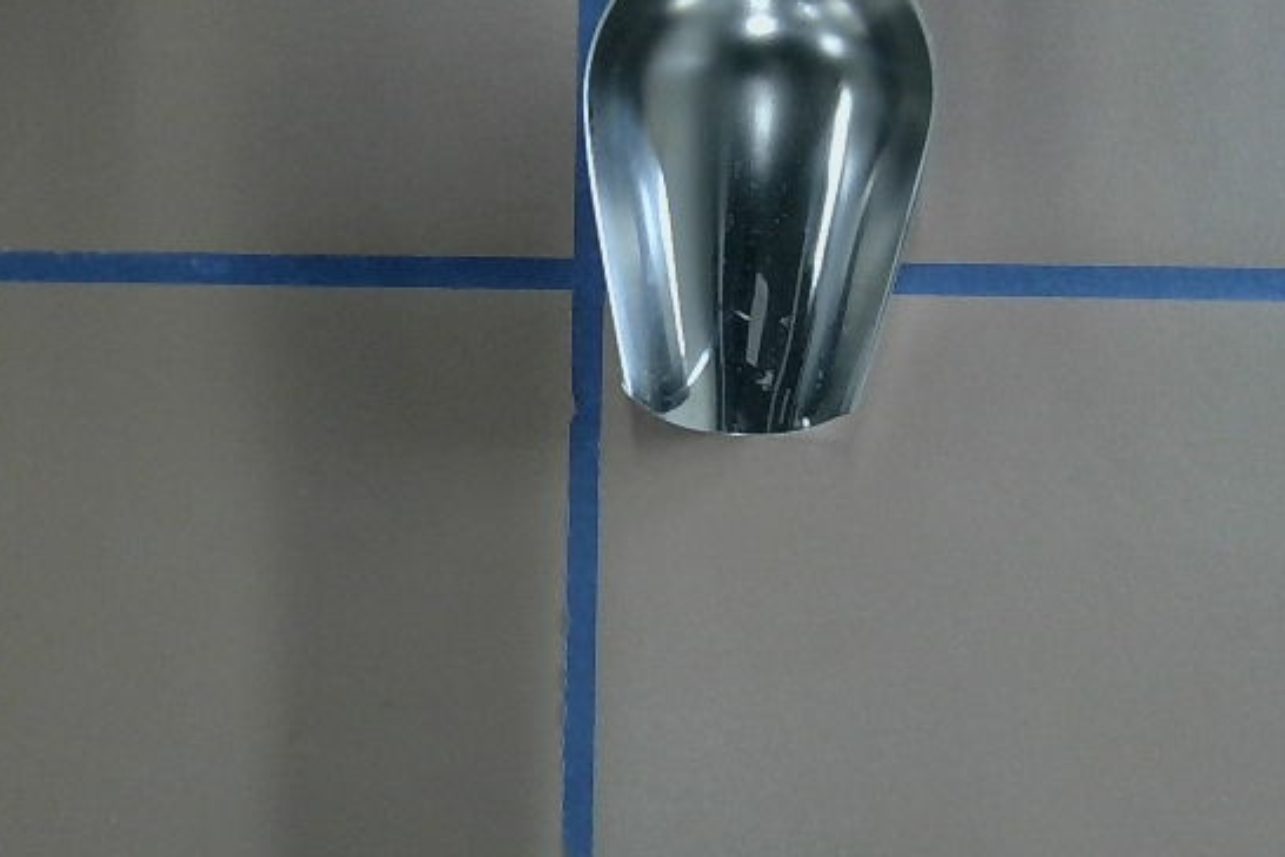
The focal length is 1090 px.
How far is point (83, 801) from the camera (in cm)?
35.2
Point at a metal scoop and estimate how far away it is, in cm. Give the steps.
Location: (761, 85)
Endpoints: (587, 117), (930, 117)
Size in the image = 930 - 587 = 343 px
Real size: about 9.5 cm
Distance from the camera = focal length * real size / size in the image = 1090 * 9.5 / 343 = 30.2 cm
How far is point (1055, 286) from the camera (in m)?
0.337
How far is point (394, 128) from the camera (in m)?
0.344
